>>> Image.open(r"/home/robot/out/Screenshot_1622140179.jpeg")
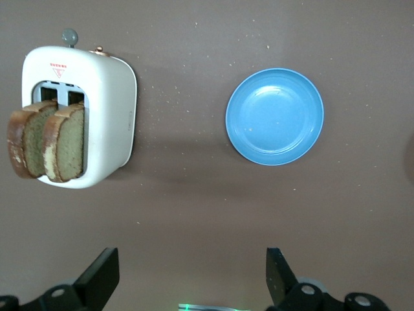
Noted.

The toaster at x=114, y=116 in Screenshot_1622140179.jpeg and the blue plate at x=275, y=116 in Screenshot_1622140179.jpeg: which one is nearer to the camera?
the toaster
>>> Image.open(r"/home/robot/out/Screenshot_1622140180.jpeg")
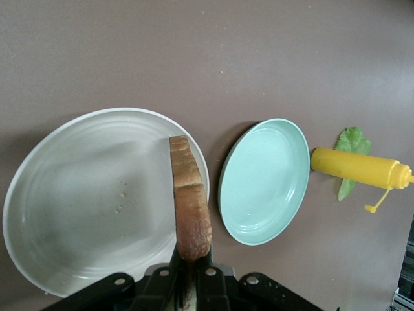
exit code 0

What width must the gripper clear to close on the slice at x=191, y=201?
around 1.7 cm
